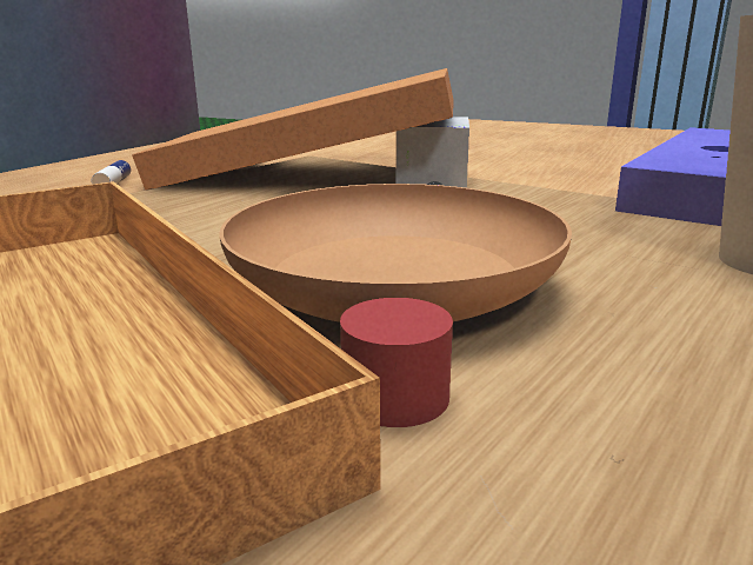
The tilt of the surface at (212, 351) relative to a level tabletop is 0 deg.
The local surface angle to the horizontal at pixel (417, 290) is 85 deg.
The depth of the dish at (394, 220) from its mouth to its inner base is 24 mm.
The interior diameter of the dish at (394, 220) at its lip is 146 mm.
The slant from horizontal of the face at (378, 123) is 90 deg.
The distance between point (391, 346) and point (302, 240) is 158 mm.
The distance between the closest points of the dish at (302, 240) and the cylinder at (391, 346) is 5 mm.
